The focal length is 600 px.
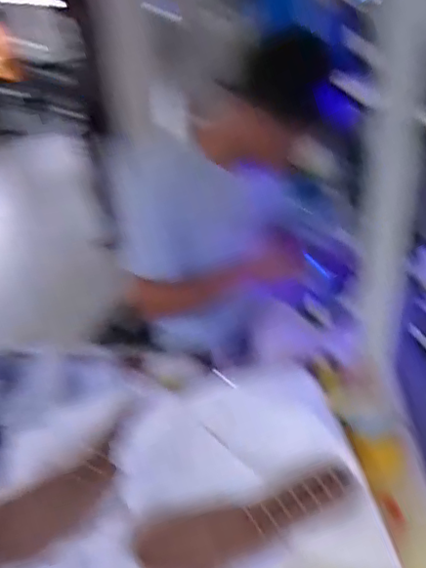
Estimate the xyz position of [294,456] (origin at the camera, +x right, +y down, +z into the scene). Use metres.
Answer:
(0.106, 0.228, 0.757)

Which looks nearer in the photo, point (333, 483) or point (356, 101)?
point (333, 483)

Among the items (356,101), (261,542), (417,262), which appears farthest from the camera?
(417,262)

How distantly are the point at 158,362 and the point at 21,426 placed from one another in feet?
1.021

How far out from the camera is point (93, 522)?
0.718 meters

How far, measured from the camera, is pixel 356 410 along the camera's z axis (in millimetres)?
881

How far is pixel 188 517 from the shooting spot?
2.305ft

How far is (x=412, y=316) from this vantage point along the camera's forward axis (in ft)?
4.211

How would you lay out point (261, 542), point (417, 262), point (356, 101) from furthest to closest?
point (417, 262), point (356, 101), point (261, 542)

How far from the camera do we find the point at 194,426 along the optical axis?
80.5 cm

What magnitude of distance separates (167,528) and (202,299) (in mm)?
729

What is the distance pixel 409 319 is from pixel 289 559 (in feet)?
2.472

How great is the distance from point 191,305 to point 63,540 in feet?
2.413

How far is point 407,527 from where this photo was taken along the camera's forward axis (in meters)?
0.749

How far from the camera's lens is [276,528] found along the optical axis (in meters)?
0.684

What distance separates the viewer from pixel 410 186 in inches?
101.76

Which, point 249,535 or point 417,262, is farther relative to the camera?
point 417,262

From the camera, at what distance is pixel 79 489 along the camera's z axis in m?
0.756

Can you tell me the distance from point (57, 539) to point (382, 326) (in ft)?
2.548

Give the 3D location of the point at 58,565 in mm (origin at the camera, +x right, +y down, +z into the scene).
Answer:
(-176, 322, 672)

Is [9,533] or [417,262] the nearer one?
[9,533]

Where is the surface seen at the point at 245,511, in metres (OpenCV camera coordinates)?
(0.038, 0.280, 0.701)

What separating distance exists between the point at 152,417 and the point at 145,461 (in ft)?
0.208
